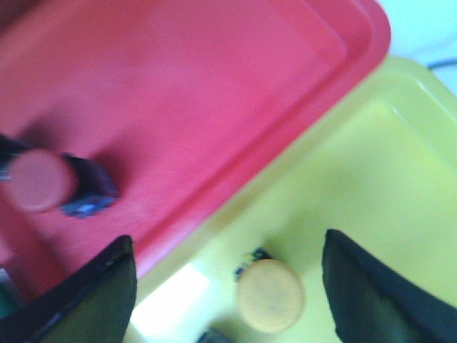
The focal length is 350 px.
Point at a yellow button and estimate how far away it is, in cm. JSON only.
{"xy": [270, 289], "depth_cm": 19.0}
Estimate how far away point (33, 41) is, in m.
0.296
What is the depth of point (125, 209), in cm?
27.3
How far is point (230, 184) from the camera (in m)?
0.241
